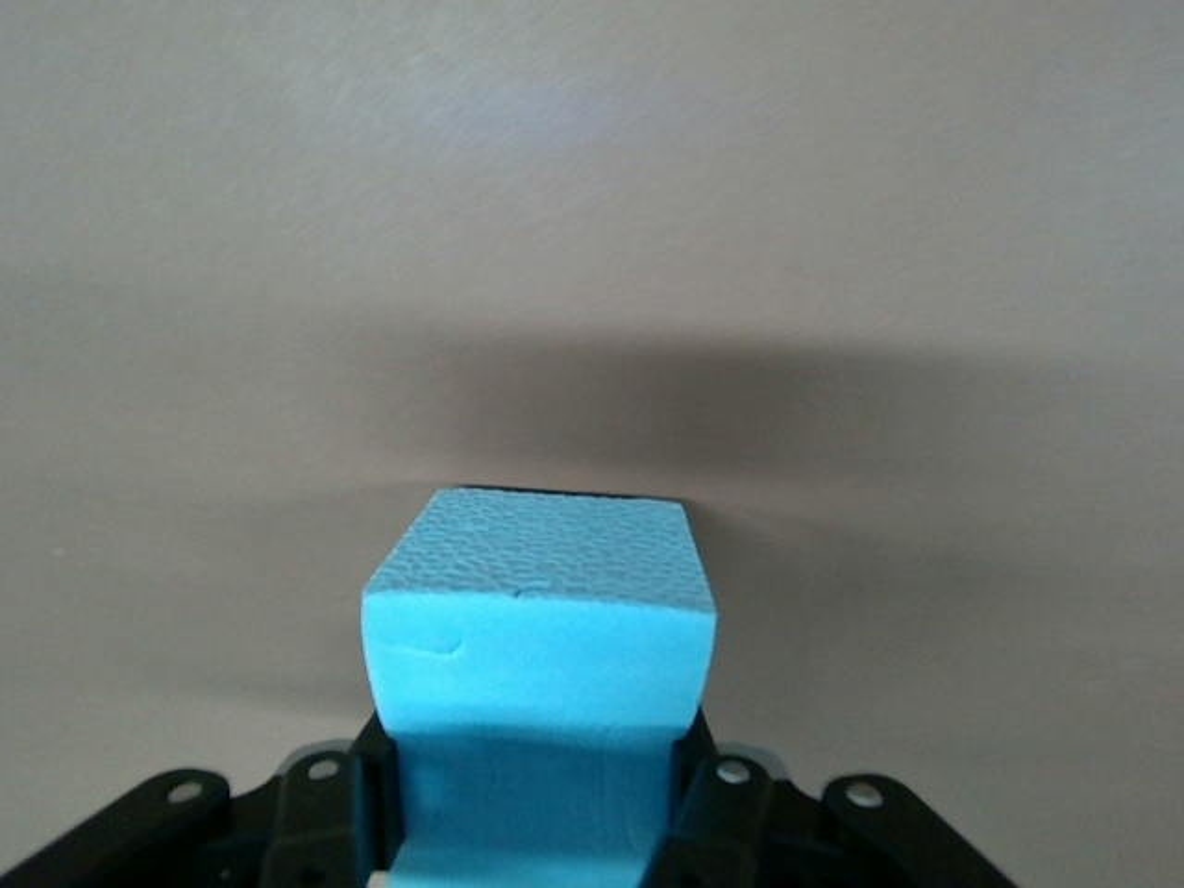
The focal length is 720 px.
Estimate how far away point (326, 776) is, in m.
0.114
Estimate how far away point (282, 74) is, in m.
0.164
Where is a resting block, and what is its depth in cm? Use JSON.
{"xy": [541, 624], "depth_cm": 11.8}
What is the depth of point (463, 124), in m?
0.167
